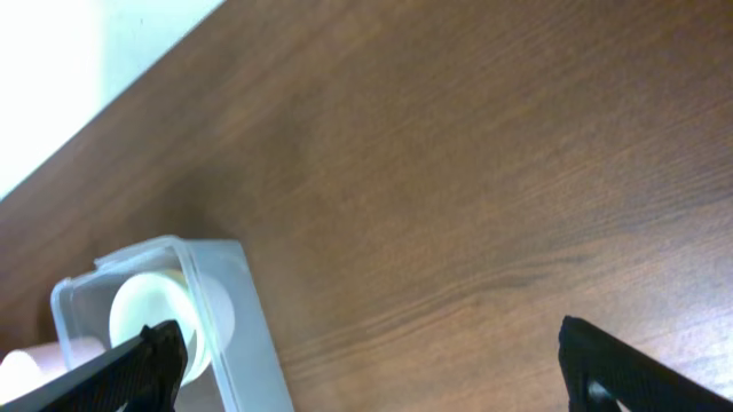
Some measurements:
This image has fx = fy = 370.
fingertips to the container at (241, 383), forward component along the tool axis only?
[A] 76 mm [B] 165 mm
[B] 165 mm
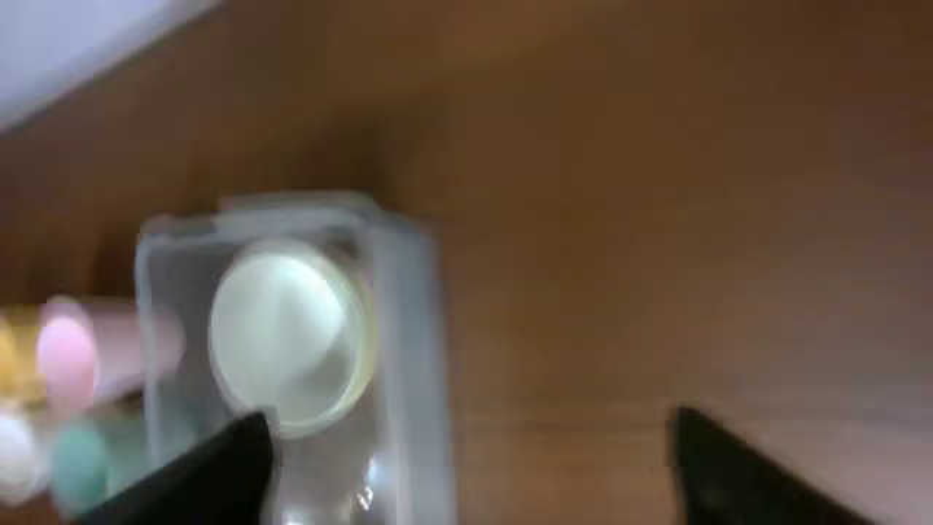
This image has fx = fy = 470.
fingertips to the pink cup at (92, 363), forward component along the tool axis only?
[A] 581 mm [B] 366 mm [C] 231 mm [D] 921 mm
[C] 231 mm
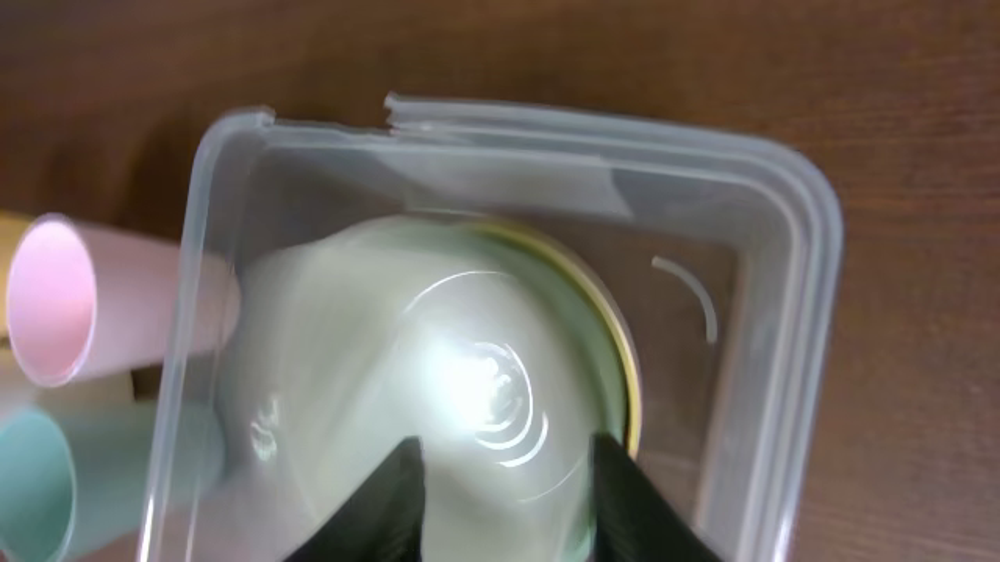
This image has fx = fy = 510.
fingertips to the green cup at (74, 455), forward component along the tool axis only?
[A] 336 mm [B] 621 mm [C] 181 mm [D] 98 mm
[D] 98 mm
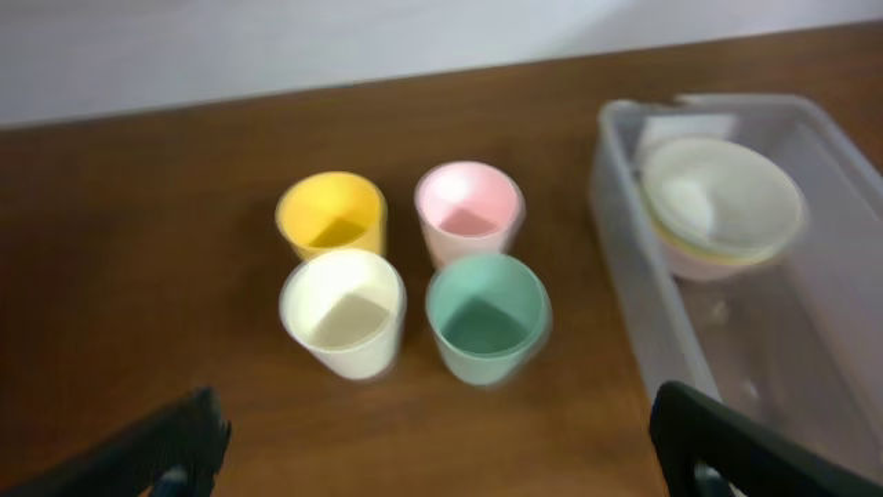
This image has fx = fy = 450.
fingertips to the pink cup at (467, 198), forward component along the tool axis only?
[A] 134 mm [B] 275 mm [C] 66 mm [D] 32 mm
[B] 275 mm
